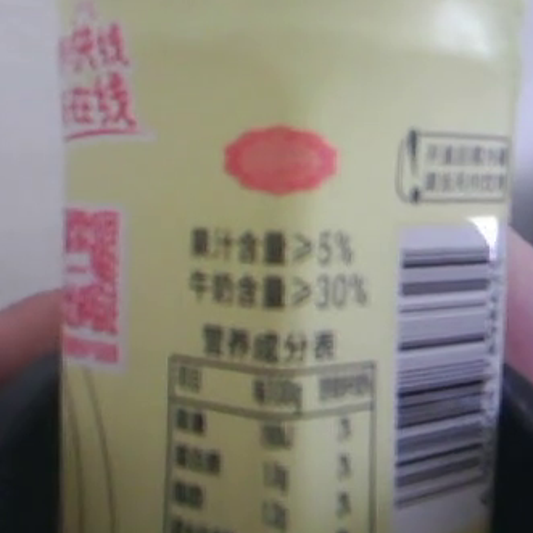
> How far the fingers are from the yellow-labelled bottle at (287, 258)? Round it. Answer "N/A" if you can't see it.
~5 cm
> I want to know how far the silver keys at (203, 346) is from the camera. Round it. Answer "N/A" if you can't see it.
N/A
